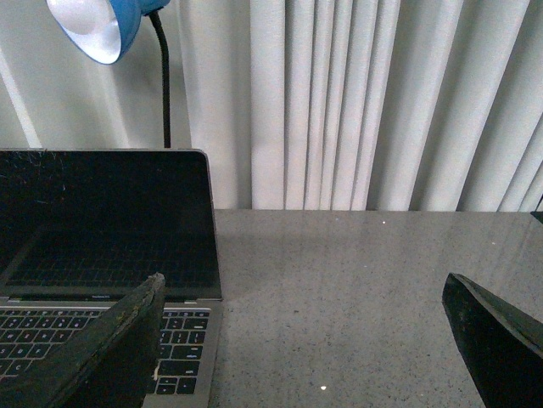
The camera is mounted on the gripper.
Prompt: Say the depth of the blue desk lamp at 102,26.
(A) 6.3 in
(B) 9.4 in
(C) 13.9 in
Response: (C)

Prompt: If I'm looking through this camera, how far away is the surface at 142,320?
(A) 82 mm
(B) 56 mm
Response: (A)

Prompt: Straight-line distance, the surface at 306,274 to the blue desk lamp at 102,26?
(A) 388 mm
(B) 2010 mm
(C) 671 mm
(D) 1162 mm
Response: (A)

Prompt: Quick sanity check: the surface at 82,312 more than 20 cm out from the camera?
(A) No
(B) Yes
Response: (B)

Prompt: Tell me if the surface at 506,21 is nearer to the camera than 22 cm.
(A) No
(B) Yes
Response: (A)

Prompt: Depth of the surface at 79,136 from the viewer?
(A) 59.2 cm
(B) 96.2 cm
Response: (A)

